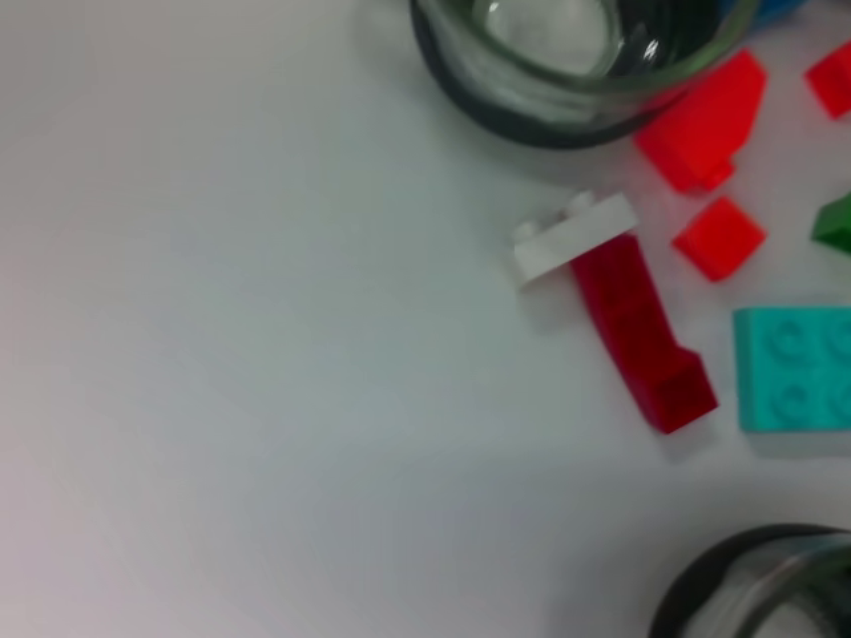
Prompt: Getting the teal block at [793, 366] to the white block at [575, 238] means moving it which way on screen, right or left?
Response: left

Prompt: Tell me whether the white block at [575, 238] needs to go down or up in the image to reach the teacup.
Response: up

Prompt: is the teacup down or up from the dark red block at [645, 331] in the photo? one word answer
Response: up

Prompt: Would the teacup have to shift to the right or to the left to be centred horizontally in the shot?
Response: left

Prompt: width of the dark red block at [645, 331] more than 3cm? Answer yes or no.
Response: No.

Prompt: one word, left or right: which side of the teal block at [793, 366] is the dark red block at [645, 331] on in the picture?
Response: left

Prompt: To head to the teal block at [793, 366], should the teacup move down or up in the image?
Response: down

